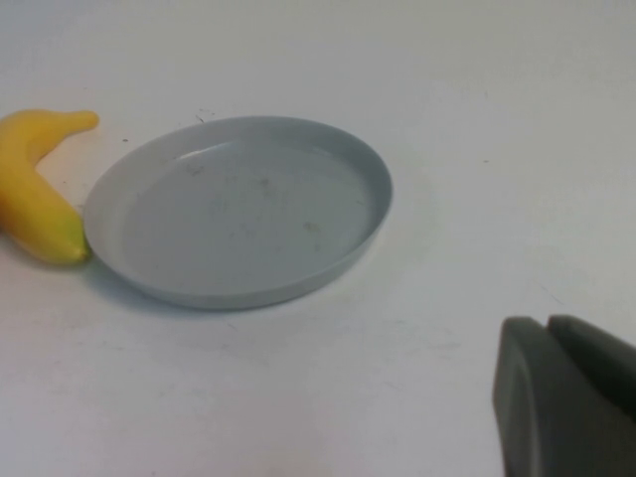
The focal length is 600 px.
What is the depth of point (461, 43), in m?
0.607
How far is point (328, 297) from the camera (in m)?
0.338
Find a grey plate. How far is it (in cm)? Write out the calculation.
Position in the image: (238, 213)
Opposite edges: (87, 236), (392, 190)
Size in the image = sqrt((392 - 87)^2 + (236 - 190)^2) = 308 px
Actual size ≈ 19.3 cm
Depth = focal length * actual size / size in the image = 600 * 19.3 / 308 = 37.6 cm
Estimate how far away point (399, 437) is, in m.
0.270
